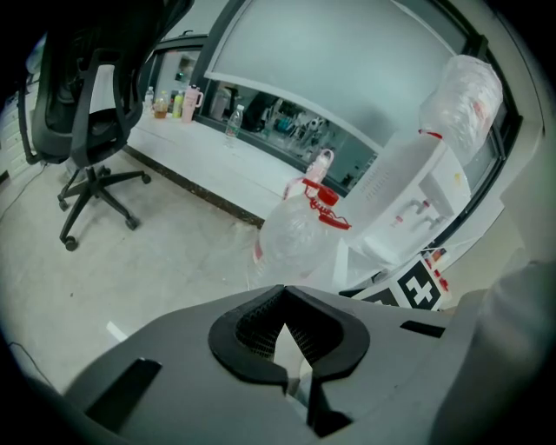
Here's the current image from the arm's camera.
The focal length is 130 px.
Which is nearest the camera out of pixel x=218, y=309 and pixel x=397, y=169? pixel x=218, y=309
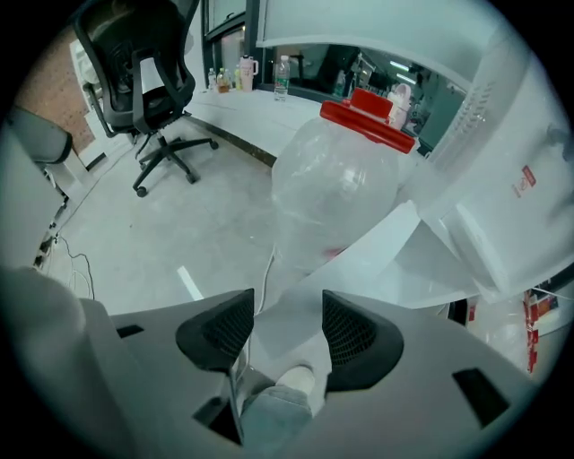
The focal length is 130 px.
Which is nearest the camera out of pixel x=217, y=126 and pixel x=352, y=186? pixel x=352, y=186
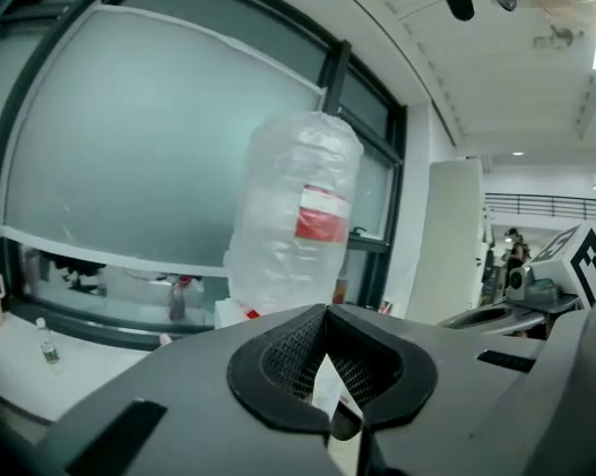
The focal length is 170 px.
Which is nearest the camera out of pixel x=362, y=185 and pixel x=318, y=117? pixel x=318, y=117
